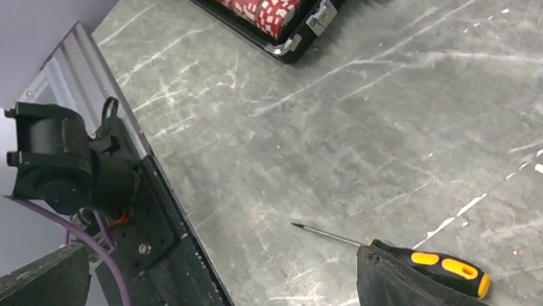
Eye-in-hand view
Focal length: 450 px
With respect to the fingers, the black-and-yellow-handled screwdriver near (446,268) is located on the right.
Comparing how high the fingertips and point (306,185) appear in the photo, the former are lower.
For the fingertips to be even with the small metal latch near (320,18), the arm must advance 29.6 centimeters.
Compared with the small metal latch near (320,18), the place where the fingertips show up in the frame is lower.
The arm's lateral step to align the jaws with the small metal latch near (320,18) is 7.7 centimeters to the right.
